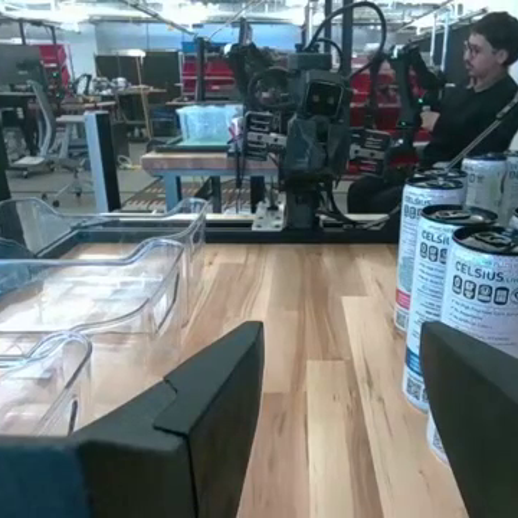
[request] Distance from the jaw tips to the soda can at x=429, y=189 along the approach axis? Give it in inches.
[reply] 12.8 in
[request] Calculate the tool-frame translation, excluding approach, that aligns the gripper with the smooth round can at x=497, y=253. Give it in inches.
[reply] right by 3.7 in, down by 1.0 in
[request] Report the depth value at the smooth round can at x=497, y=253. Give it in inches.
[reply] 10.0 in
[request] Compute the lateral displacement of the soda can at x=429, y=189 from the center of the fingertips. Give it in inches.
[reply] right by 3.9 in
